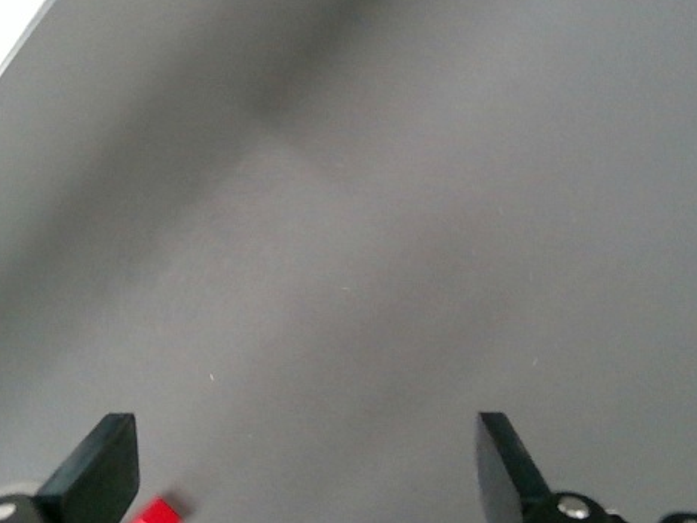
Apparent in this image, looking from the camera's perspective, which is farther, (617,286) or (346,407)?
(346,407)

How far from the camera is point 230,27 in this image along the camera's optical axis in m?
0.438

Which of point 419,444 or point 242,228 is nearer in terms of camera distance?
point 242,228

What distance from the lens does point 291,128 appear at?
46.1 cm

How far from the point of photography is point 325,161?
46.8 cm

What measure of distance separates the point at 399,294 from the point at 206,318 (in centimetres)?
17.3

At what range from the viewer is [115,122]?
1.525 ft

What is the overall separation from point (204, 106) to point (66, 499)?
38.7cm

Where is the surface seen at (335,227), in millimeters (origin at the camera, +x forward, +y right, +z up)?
(485, -11, 29)

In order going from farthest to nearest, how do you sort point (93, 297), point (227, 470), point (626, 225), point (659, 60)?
point (227, 470) → point (93, 297) → point (626, 225) → point (659, 60)

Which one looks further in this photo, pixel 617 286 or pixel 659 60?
pixel 617 286

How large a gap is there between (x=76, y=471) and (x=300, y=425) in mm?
437

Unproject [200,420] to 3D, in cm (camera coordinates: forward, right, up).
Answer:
(54.9, -14.1, -15.0)

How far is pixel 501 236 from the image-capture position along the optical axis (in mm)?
481

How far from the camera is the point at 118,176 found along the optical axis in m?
0.479

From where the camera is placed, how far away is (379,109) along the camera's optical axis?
453 mm

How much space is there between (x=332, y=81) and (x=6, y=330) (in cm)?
37.8

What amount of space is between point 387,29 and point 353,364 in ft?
0.938

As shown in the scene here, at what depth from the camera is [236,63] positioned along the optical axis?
1.464 feet

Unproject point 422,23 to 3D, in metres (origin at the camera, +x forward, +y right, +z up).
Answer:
(0.431, 0.056, 0.182)

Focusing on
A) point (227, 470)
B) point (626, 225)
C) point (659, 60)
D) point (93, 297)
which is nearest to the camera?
point (659, 60)

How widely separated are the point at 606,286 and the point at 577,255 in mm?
39

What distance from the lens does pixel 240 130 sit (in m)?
0.463
